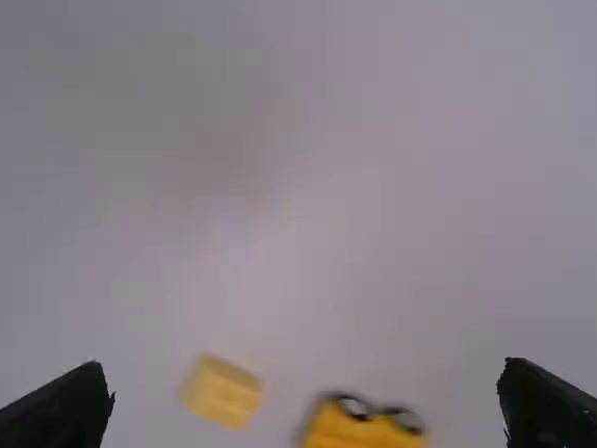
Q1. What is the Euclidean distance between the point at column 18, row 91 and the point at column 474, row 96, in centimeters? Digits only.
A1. 28.5

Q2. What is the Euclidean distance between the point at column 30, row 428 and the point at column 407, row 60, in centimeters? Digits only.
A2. 27.2

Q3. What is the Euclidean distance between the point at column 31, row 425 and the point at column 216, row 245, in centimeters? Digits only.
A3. 20.1

